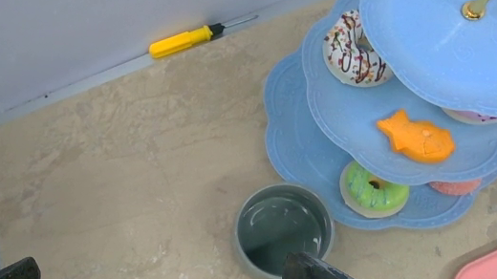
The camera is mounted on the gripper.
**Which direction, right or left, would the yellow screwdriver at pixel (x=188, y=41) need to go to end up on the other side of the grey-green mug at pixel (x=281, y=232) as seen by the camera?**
right

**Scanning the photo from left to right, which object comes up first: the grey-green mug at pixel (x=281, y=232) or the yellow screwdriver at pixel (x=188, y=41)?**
the yellow screwdriver

